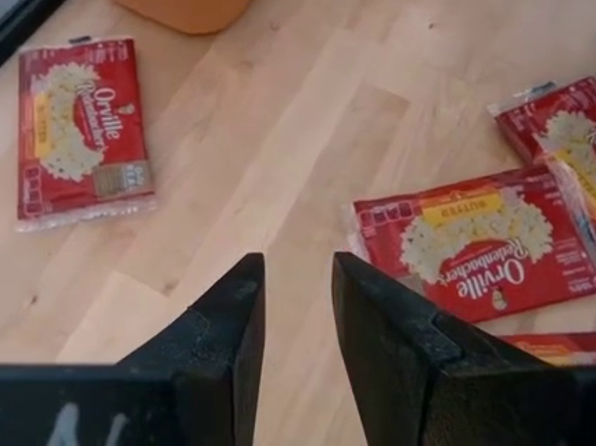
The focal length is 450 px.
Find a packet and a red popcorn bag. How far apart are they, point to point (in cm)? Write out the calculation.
Packet: at (570, 129), depth ≈ 37.3 cm
Red popcorn bag: at (83, 166), depth ≈ 35.3 cm
Gap across the image ≈ 40.0 cm
Depth gap = 37.3 − 35.3 = 2.0 cm
Straight-line distance = √(gap across the image² + depth gap²) = √(40.0² + 2.0²) = 40.0 cm
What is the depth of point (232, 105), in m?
0.39
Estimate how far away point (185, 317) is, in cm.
7.2
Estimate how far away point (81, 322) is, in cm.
31.7
